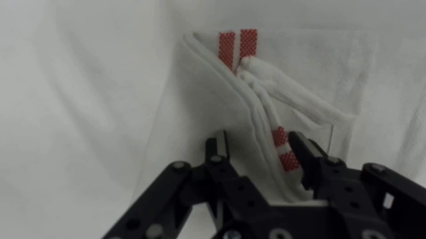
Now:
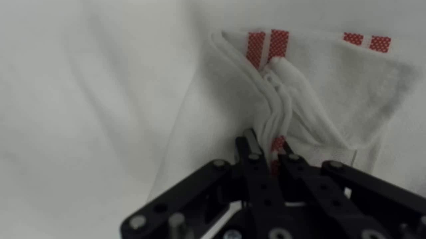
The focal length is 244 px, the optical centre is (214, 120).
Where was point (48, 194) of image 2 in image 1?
out of view
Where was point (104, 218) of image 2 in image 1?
out of view
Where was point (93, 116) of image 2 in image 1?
[19, 142]
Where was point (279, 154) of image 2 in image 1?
on the gripper
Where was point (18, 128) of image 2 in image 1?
out of view
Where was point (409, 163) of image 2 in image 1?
hidden
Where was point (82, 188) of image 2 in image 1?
[16, 217]
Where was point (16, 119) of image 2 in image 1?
out of view
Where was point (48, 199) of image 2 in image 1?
out of view
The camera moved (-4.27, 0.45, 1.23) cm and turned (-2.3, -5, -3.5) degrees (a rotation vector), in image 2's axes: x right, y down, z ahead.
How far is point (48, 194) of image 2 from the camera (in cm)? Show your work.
In image 1: out of view, so can't triangulate
Estimated depth: about 24.4 cm
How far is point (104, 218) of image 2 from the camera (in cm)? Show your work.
In image 1: out of view, so can't triangulate
Estimated depth: about 24.6 cm
